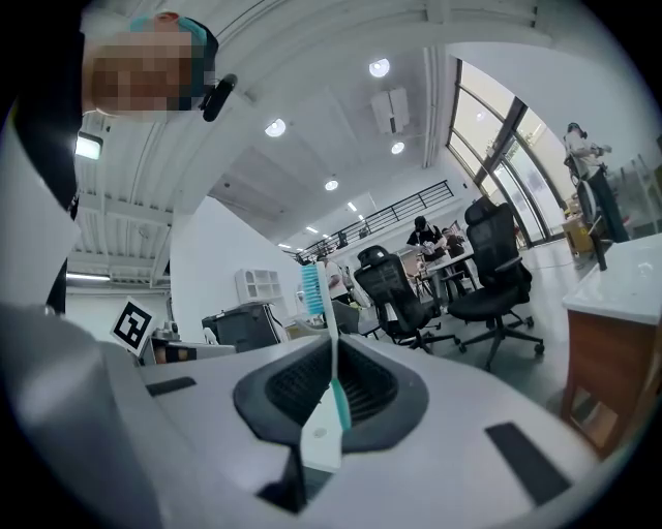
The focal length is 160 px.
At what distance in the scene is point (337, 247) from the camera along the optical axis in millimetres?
7093

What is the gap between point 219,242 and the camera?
8.962 feet

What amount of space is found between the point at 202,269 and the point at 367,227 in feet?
19.18

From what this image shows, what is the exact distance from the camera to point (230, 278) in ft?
8.69

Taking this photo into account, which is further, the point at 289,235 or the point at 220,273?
the point at 289,235

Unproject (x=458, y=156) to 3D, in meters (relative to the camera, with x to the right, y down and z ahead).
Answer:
(3.995, -3.425, 3.730)

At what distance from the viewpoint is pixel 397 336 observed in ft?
4.02

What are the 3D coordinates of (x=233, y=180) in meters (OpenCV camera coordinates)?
(-3.691, -2.904, 4.628)

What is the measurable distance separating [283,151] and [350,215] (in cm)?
395.7

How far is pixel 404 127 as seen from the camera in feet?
13.83

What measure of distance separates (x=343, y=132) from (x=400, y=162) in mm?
2755

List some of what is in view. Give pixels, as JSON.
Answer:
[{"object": "teal-and-white plastic toothbrush", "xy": [341, 405]}]

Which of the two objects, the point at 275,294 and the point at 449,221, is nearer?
the point at 275,294

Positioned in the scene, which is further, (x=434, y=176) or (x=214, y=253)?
(x=434, y=176)

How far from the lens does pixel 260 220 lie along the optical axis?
6682mm

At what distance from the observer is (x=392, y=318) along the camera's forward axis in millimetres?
1217

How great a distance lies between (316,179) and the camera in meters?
5.94

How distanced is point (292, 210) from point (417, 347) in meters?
7.30
